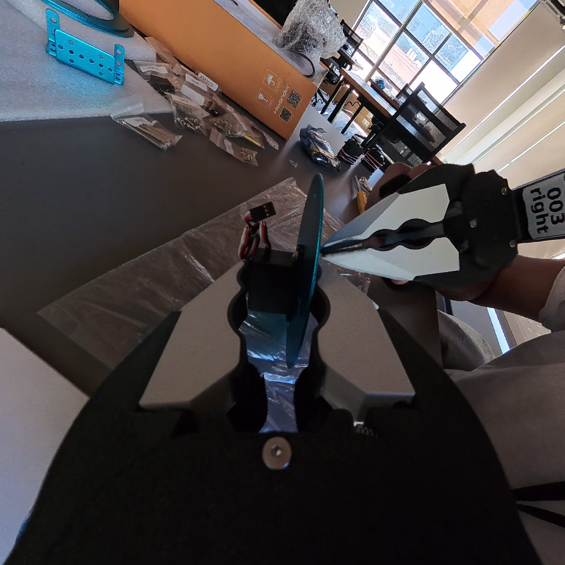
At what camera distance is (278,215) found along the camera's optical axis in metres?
0.285

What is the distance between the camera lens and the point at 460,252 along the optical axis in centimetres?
17.7

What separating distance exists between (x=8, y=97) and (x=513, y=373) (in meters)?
0.573

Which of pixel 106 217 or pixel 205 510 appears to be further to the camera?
pixel 106 217

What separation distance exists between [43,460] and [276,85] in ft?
1.521

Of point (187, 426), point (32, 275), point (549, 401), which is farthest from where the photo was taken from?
point (549, 401)

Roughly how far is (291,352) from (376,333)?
0.183ft

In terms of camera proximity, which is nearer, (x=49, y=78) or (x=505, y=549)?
(x=505, y=549)

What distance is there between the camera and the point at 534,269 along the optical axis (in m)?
0.348

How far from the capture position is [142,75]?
0.950 feet

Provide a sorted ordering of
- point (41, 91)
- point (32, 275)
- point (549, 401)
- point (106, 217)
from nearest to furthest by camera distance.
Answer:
point (32, 275) < point (106, 217) < point (41, 91) < point (549, 401)

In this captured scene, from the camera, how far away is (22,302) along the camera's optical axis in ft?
0.397

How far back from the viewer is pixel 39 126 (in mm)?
180

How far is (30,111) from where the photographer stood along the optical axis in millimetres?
178

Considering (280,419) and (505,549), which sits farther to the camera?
(280,419)

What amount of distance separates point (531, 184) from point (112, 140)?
0.331 meters

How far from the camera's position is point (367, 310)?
9.4 centimetres

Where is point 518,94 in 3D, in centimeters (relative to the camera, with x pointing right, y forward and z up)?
(413.7, 430.1, 328.4)

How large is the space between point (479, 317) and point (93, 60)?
8.476 ft

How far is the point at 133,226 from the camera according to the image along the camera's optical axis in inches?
6.95

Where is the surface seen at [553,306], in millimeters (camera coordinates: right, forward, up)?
(361, 326, -32)

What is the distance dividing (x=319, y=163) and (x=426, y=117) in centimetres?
198.4

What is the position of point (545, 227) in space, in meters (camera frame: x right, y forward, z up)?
(0.184, 0.171, 0.038)
